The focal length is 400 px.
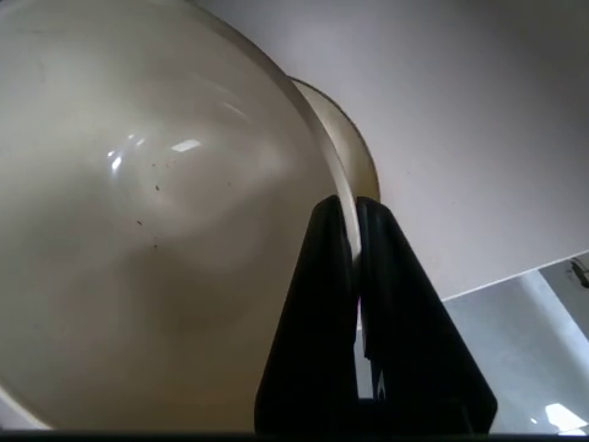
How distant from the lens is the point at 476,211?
0.659 ft

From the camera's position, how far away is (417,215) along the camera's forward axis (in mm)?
209

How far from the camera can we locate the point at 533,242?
0.192m

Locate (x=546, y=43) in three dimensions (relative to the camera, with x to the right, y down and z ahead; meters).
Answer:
(0.132, -0.093, 0.200)

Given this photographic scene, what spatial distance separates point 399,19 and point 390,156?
0.257 ft

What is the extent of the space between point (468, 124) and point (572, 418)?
523 mm

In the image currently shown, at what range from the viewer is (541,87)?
0.651 ft

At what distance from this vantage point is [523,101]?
0.200m

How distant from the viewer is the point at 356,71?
0.230 m

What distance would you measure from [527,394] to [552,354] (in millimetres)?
67

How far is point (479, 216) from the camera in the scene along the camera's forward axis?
0.657ft

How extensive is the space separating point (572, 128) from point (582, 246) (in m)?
0.059

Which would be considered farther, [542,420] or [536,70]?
[542,420]

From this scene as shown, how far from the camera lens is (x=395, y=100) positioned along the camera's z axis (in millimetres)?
221

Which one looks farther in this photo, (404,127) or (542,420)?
(542,420)

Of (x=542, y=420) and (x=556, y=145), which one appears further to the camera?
(x=542, y=420)

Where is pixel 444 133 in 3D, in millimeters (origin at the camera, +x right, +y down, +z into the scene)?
(81, -47, 211)

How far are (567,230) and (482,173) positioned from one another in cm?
4.8

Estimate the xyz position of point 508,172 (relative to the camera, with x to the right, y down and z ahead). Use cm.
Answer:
(10.9, -2.5, 19.8)

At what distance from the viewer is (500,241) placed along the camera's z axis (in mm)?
196

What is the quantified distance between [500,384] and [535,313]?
0.370 ft
